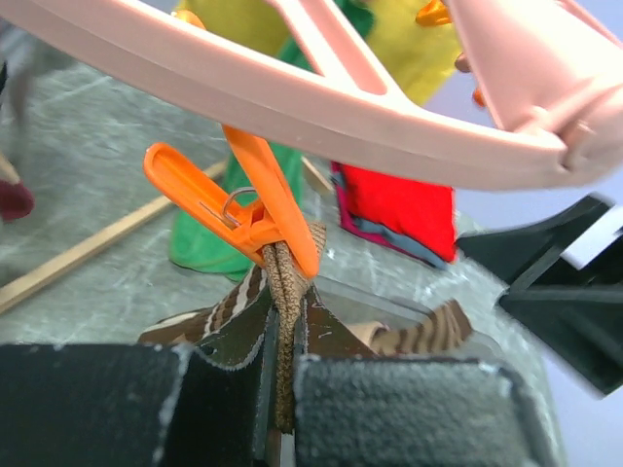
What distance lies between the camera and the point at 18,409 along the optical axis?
0.102ft

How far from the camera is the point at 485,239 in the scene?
1.023 ft

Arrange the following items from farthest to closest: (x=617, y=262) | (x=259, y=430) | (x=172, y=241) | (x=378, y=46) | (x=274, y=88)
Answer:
1. (x=172, y=241)
2. (x=378, y=46)
3. (x=617, y=262)
4. (x=274, y=88)
5. (x=259, y=430)

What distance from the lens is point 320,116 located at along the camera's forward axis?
90mm

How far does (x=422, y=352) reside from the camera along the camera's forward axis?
56.3cm

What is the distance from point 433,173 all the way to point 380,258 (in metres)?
0.615

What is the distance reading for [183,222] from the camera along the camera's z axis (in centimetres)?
50.6

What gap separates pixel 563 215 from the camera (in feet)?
1.003

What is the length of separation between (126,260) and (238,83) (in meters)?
0.424

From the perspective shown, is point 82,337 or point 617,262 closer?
point 617,262

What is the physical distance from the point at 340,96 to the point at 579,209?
0.298 meters

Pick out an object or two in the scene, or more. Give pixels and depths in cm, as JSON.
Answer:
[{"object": "orange clip", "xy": [255, 209], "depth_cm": 12.0}, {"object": "brown striped sock", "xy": [282, 292], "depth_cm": 11.0}]

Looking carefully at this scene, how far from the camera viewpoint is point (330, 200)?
27.52 inches

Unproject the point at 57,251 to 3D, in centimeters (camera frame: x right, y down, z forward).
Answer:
(-27.7, 1.7, 41.4)

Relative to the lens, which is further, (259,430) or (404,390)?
(259,430)

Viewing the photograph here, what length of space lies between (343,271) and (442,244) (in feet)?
0.806

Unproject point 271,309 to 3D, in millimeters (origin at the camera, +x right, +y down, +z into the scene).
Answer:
(-11, 20, 104)

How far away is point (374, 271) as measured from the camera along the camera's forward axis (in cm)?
68.3
